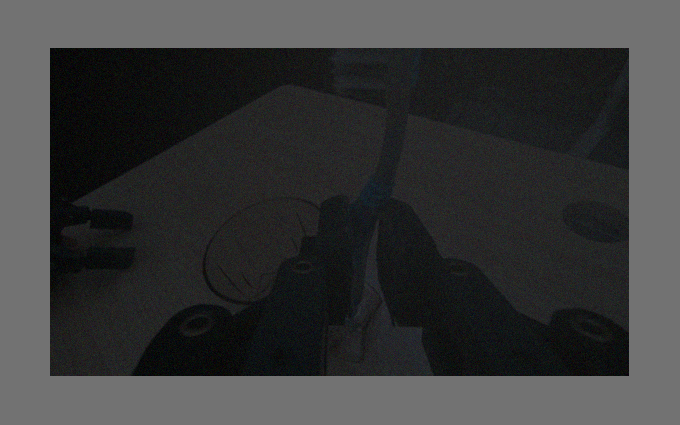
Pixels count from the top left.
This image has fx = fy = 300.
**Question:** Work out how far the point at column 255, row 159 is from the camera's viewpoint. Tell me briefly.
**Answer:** It's about 43 cm away.

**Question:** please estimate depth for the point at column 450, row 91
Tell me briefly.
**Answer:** Depth: 163 cm.

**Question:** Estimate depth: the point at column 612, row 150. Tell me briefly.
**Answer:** 126 cm or so.

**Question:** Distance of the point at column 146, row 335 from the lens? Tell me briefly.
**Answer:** It's 26 cm away.

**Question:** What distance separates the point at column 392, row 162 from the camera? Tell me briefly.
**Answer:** About 9 cm from the camera.

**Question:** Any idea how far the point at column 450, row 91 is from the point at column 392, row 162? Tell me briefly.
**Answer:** Just about 178 cm.

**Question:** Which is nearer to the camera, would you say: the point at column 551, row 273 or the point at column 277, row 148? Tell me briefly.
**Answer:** The nearer one is the point at column 551, row 273.

